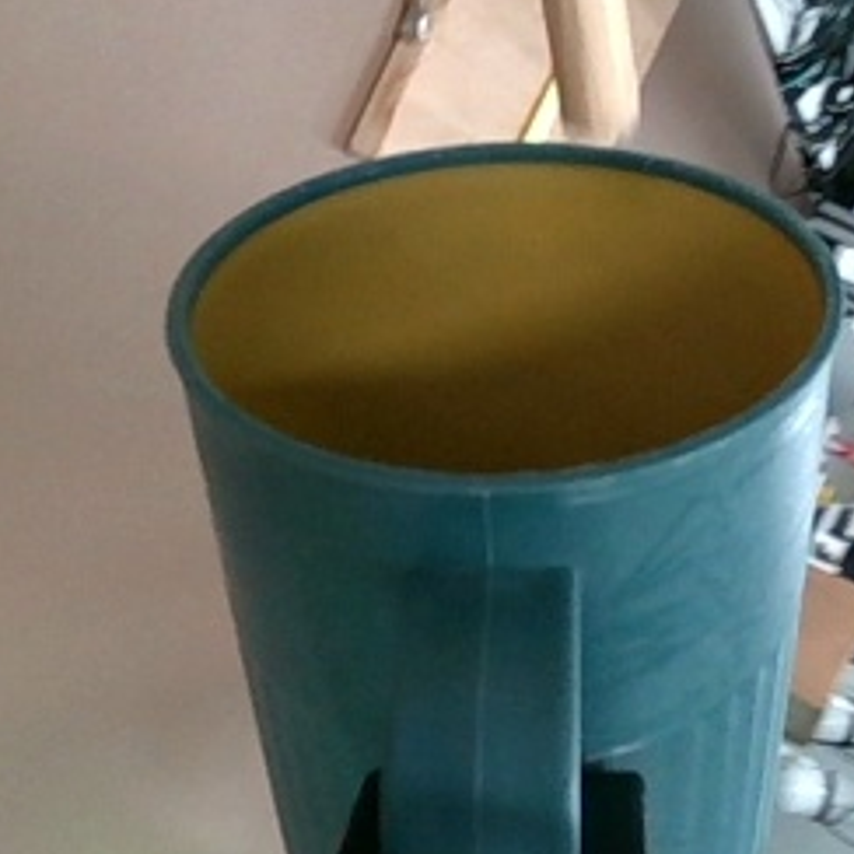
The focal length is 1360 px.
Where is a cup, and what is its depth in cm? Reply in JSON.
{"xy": [509, 379], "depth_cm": 20.7}
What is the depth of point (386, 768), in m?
0.13
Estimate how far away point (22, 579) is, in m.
0.59
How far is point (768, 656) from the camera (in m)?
0.17
